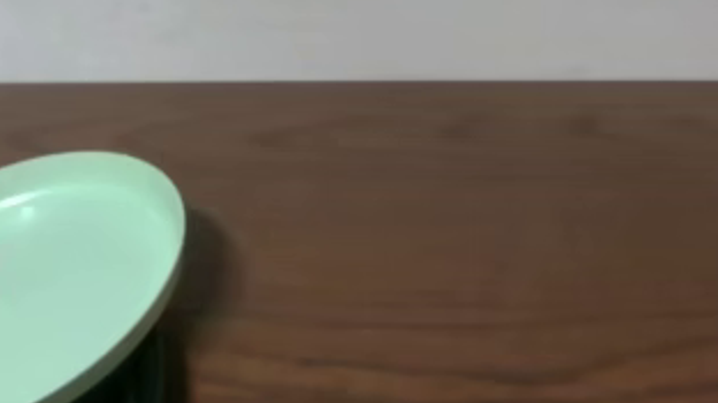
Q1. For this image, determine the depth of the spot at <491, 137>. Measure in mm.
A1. 530 mm

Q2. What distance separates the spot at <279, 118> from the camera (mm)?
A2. 566 mm

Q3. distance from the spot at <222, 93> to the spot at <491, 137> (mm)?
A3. 226 mm

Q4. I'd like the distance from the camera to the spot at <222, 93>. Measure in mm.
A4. 612 mm

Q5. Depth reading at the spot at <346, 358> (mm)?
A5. 350 mm

